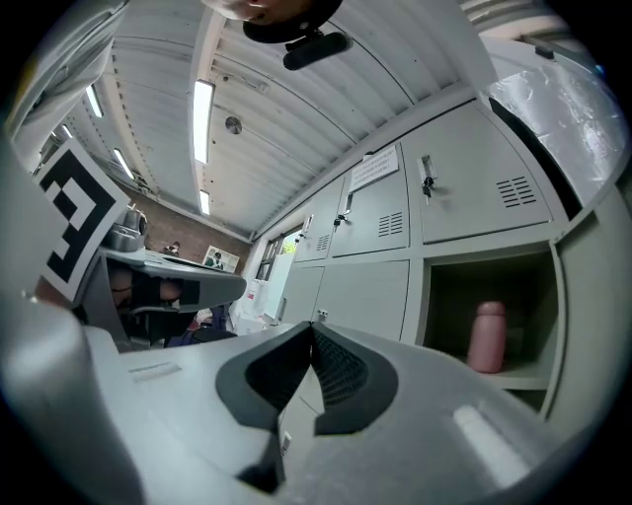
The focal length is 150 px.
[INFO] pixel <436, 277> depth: 0.267 metres.
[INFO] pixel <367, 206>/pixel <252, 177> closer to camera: Pixel <367, 206>.
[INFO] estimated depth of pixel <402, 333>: 0.233 metres.
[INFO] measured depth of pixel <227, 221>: 4.487 metres.
